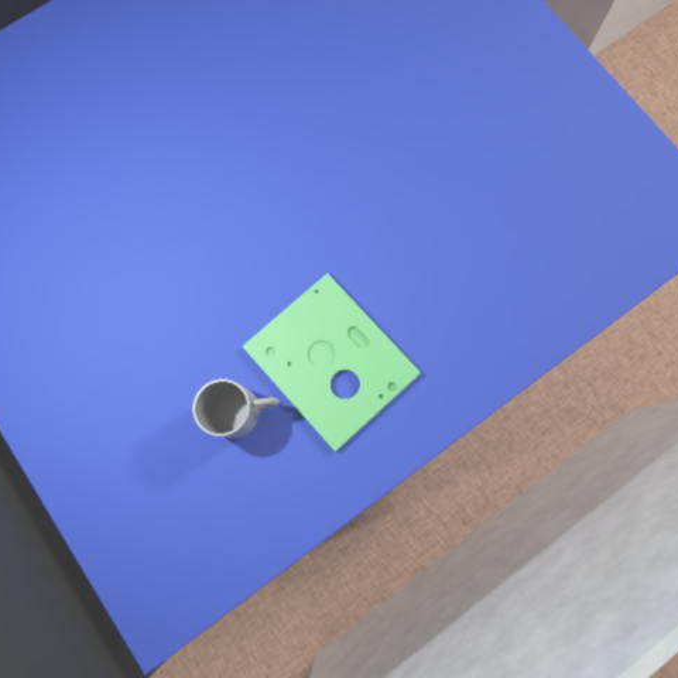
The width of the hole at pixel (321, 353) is 4.4 cm.
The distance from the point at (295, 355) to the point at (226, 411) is 13.7 cm.
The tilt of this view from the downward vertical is 12 deg.
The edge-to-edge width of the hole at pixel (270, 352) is 1.6 cm.
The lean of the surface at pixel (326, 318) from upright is 90 deg.
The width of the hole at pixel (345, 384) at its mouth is 4.7 cm.
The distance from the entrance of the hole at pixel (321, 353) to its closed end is 0.4 cm.
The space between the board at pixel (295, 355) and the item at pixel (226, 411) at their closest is 2.2 cm.
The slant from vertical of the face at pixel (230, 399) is 90 deg.
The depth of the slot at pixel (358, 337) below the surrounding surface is 0.6 cm.
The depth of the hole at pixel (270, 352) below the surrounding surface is 0.5 cm.
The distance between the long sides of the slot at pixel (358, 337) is 2.0 cm.
